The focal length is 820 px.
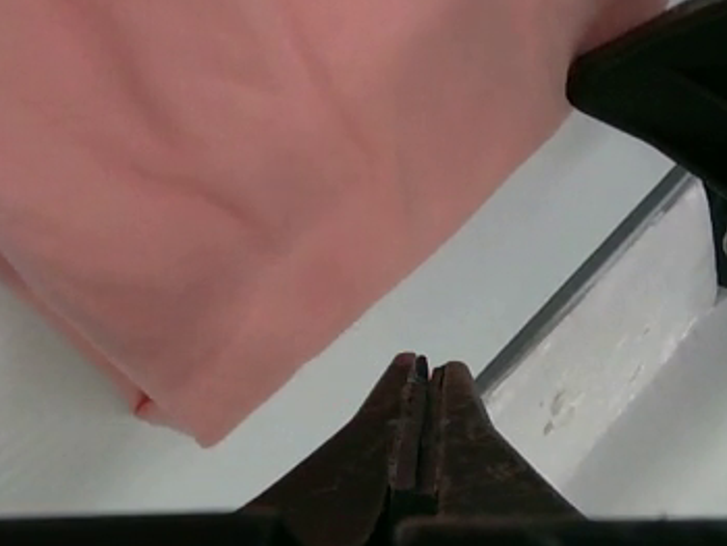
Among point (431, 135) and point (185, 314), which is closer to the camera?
point (185, 314)

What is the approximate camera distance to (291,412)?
0.24 meters

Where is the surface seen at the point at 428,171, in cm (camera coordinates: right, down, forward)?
(1.6, -2.5, 19.8)

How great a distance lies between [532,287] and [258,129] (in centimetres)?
15.7

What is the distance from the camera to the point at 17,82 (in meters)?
0.14

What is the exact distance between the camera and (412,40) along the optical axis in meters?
0.19

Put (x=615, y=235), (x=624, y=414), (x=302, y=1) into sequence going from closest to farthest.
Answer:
(x=302, y=1) → (x=615, y=235) → (x=624, y=414)

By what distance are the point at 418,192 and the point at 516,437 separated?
0.509ft

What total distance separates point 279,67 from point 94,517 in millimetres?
143

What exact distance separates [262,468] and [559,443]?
151mm

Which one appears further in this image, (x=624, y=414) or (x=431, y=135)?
(x=624, y=414)

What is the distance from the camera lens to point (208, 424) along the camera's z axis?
17.3cm

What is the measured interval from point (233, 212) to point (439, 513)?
4.13 inches

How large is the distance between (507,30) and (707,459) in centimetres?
36.2

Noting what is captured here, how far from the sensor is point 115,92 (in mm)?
153

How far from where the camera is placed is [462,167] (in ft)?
0.67

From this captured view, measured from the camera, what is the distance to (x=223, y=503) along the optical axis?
0.24m

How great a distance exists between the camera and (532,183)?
27.7 centimetres

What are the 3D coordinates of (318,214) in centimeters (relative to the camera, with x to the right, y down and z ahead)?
(-0.9, -1.3, 18.1)

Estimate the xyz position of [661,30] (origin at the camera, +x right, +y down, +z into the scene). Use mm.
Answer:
(77, -63, 203)

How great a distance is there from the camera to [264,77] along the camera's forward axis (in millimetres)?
168

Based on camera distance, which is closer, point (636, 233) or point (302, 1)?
point (302, 1)

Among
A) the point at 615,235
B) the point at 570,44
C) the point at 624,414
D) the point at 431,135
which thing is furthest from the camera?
the point at 624,414
